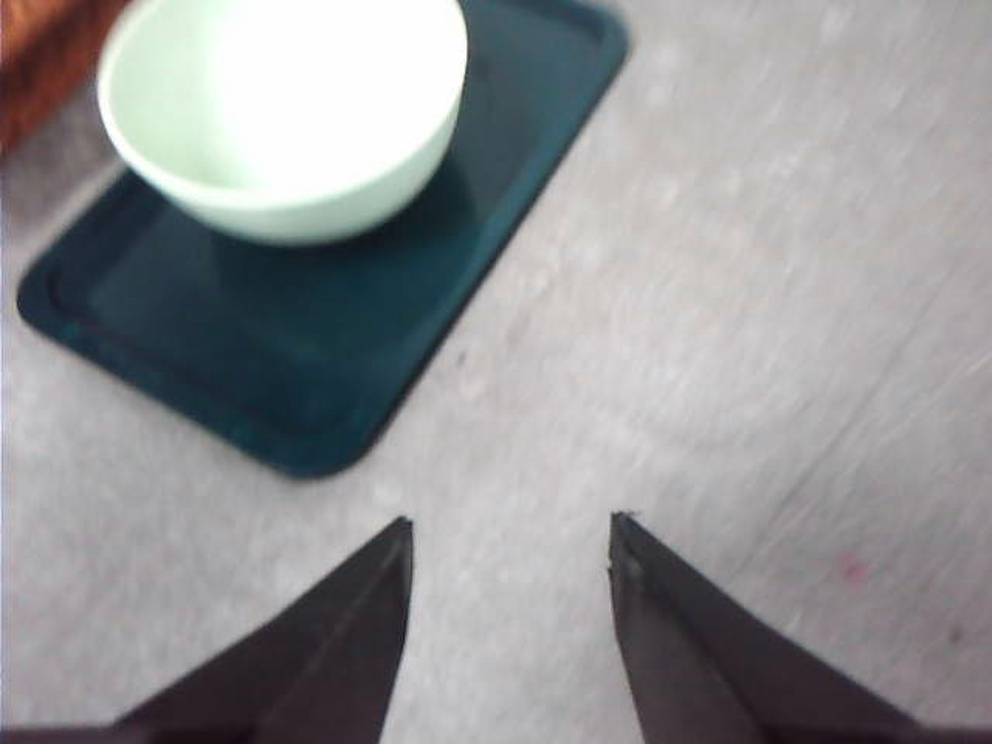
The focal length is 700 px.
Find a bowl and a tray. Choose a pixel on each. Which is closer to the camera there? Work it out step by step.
Bowl: pixel (287, 109), depth ≈ 30.9 cm
Tray: pixel (312, 343), depth ≈ 27.5 cm
Compare the depths: 27.5 < 30.9
Closer to the camera: tray
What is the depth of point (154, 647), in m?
0.23
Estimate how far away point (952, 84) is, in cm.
33.3
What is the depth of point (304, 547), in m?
0.24
